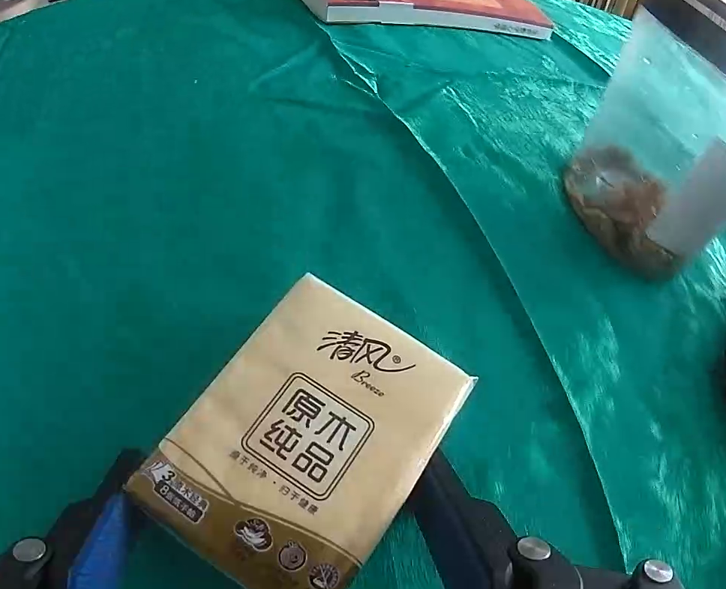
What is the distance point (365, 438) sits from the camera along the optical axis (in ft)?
0.315

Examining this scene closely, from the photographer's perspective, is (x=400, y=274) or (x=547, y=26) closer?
(x=400, y=274)

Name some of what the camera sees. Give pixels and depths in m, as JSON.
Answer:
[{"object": "gold tissue pack", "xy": [310, 452], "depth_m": 0.092}]

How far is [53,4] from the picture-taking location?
0.287 meters

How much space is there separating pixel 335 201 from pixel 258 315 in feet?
0.189

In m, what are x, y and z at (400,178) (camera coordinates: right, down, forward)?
(0.016, -0.047, 0.185)

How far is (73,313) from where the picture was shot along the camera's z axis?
12.7cm

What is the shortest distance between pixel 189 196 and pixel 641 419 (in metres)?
0.185

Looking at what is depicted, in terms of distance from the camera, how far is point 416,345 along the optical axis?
4.36 inches

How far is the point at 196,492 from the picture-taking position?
0.083 meters

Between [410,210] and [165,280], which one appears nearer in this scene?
[165,280]

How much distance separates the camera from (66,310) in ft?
0.416

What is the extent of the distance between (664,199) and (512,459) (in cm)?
12.0

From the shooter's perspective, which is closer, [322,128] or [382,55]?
[322,128]

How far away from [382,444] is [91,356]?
3.54 inches

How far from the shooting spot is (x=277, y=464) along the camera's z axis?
8.9 centimetres

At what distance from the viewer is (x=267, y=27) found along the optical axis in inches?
10.23

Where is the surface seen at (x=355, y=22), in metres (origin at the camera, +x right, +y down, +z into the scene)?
(0.003, -0.188, 0.281)
